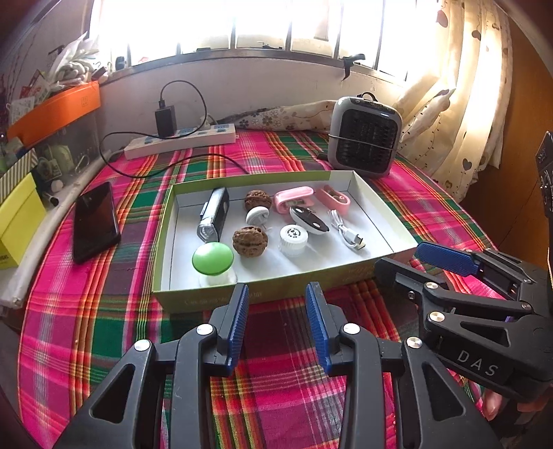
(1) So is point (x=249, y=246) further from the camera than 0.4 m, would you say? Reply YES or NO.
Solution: NO.
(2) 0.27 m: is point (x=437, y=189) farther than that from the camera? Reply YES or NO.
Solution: YES.
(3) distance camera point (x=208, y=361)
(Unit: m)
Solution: Maybe 0.065 m.
